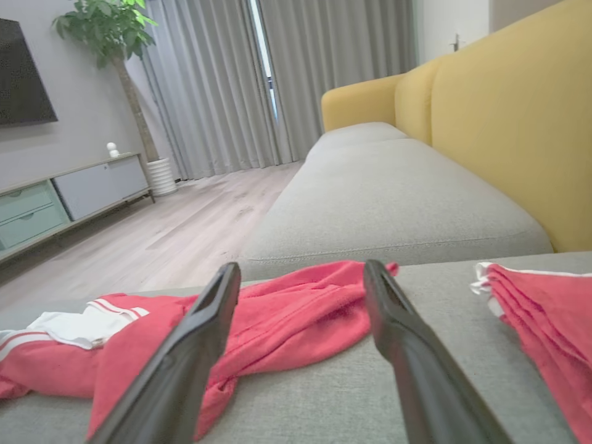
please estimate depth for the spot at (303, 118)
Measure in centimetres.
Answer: It's about 351 cm away.
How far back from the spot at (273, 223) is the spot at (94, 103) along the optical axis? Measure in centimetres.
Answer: 220 cm.
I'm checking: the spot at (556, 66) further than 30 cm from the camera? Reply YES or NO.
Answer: YES
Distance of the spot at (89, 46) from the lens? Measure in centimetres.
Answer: That's 286 cm.
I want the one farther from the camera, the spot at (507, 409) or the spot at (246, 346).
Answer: the spot at (246, 346)
